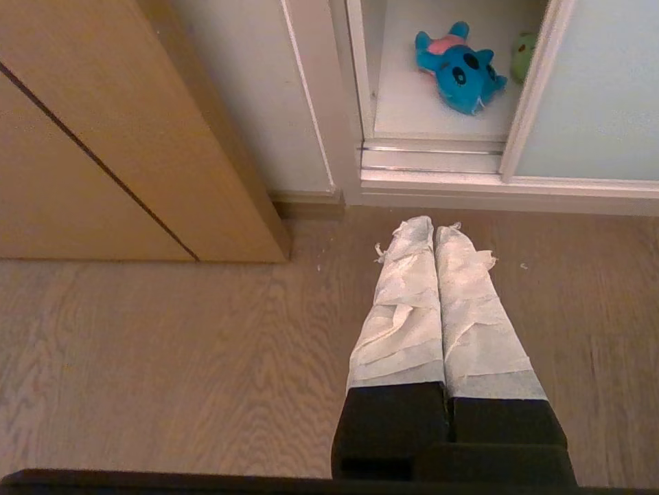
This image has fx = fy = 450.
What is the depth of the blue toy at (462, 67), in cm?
82.8
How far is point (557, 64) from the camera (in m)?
0.559
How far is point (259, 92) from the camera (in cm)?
58.1
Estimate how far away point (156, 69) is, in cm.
39.7
